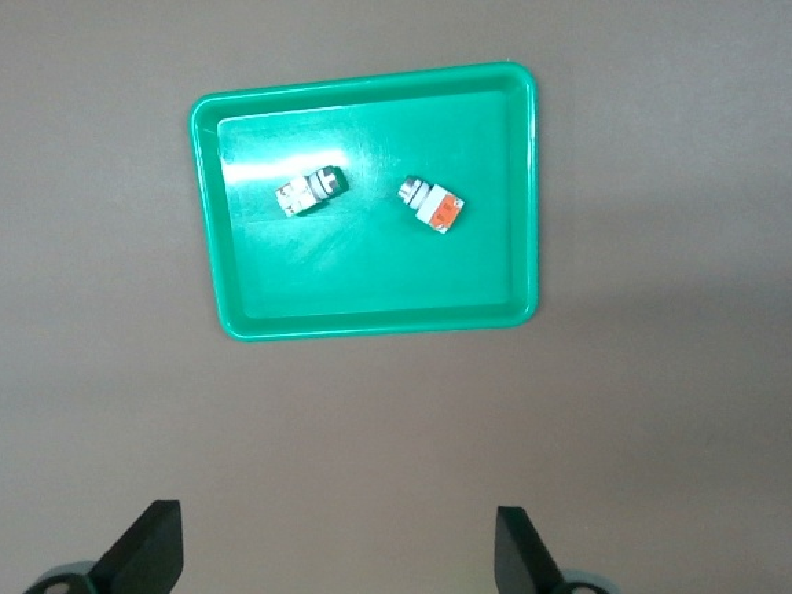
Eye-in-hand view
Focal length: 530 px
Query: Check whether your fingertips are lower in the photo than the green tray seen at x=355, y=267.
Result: yes
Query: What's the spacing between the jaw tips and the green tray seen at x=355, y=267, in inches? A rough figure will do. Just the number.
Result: 17
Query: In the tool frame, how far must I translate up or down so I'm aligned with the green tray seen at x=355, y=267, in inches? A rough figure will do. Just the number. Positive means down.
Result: -4
